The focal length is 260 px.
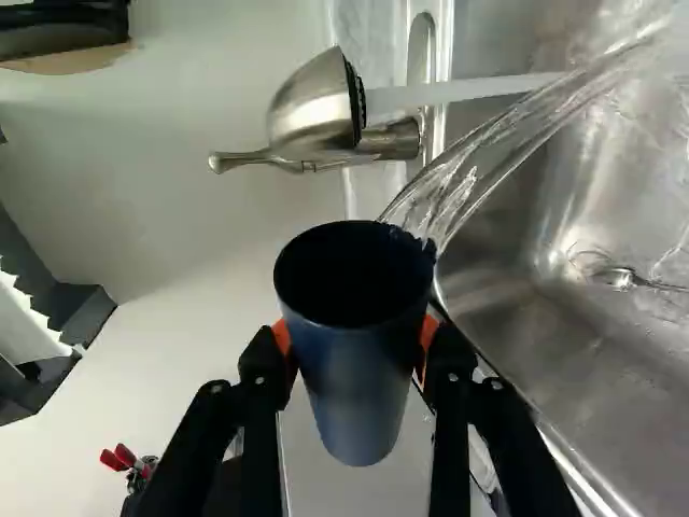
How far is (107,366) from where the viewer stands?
48.2 centimetres

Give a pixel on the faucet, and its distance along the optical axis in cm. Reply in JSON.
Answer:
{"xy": [312, 107], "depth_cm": 13.3}

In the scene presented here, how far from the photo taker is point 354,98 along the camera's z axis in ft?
0.395

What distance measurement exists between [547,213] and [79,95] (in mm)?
667

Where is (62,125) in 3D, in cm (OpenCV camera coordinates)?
(-37.3, -18.4, 31.5)

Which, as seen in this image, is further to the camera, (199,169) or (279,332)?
(199,169)

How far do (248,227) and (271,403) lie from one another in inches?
15.40

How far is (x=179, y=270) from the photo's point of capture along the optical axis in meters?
0.447

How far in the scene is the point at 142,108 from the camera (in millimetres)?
335

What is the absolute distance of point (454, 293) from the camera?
431 mm

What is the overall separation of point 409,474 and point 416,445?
47 mm

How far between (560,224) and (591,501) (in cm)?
34.7

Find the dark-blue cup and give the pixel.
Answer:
(362,372)

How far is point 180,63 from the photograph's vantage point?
0.326 meters

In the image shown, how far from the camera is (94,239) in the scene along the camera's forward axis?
38.5 cm

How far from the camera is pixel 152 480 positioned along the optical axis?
84 mm

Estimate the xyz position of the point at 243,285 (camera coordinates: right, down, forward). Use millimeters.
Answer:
(-214, 33, 499)

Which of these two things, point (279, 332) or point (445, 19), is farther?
point (445, 19)

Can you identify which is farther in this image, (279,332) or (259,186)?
(259,186)
